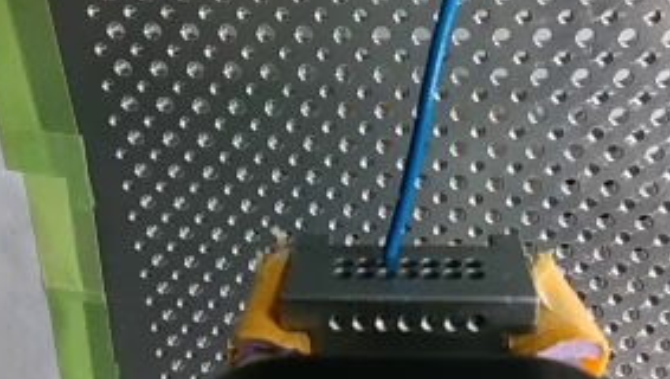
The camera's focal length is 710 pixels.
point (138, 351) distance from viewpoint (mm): 481
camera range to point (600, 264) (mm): 388
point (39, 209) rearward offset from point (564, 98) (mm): 94
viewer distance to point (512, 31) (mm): 342
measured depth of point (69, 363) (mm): 497
